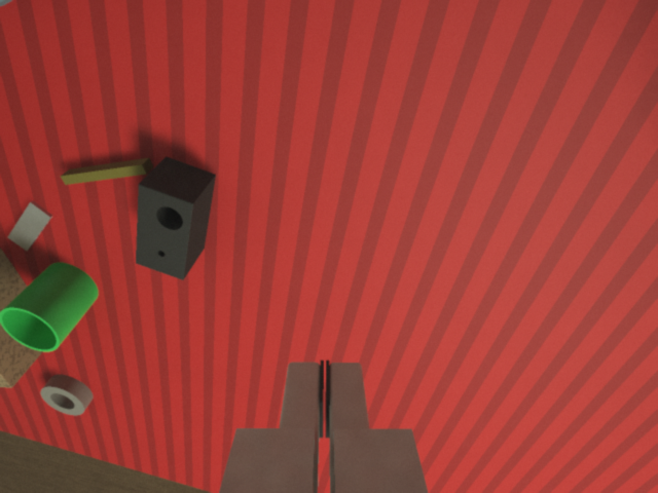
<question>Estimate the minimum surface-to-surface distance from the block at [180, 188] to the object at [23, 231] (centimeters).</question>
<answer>10.4</answer>
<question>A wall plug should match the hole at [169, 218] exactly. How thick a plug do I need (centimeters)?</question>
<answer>2.1</answer>
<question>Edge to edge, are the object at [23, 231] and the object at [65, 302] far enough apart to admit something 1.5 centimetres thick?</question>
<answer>Yes.</answer>
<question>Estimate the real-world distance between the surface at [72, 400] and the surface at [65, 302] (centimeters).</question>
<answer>21.8</answer>
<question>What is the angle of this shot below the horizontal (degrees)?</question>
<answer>51</answer>
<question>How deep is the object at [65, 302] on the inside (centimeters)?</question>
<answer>6.3</answer>
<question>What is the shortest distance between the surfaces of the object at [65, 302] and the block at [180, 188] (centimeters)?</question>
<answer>11.2</answer>
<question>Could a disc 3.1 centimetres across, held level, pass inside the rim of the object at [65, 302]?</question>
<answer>Yes.</answer>
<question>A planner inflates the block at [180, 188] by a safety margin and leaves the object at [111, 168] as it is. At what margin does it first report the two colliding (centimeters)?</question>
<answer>0.9</answer>
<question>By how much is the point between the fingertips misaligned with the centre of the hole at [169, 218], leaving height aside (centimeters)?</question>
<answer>16.1</answer>
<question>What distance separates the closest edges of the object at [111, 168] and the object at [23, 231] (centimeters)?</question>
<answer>5.6</answer>
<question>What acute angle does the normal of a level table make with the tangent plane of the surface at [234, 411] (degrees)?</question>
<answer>90</answer>
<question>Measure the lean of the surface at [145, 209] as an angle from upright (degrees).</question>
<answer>90</answer>
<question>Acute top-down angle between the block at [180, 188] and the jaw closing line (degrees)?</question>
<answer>74</answer>
